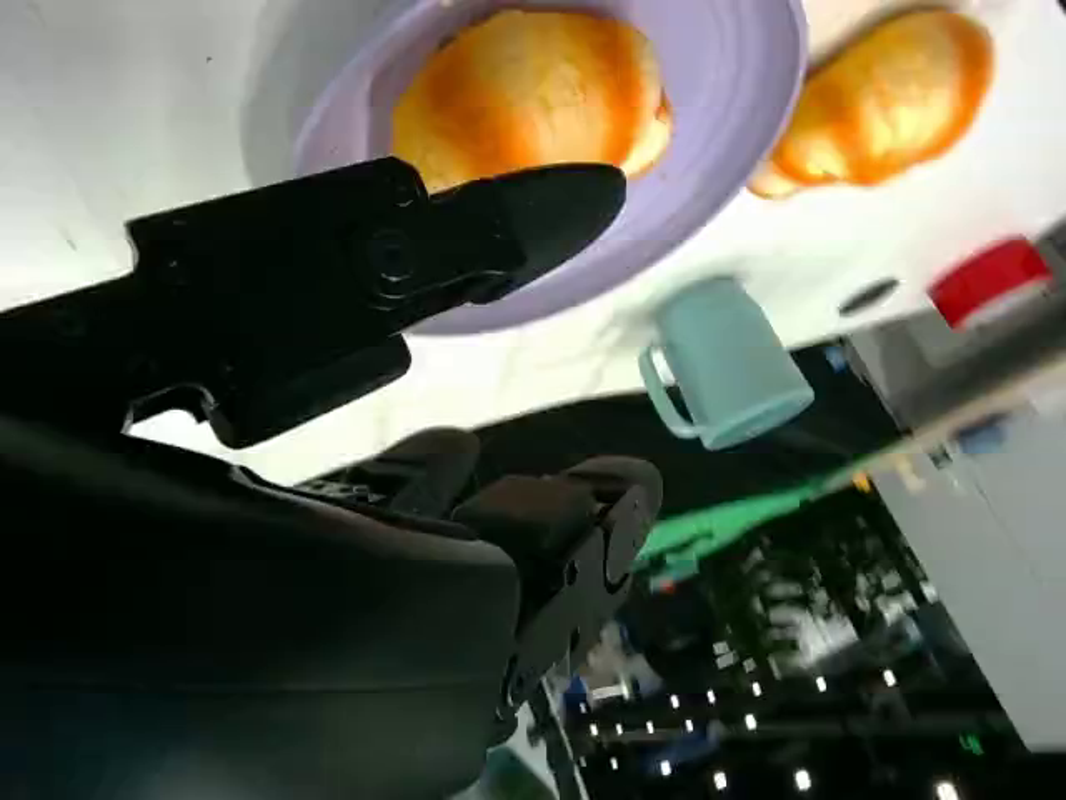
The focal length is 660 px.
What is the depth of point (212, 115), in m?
0.189
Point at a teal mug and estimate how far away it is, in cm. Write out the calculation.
Pixel: (742, 384)
Opposite edges: (654, 407), (774, 330)
Span in the image = sqrt((774 - 654)^2 + (407 - 330)^2) = 143 px
Real span ≈ 9.3 cm
Distance = focal length * real span / span in the image = 660 * 9.3 / 143 = 42.9 cm
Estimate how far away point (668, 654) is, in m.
4.020
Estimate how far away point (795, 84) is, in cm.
23.4
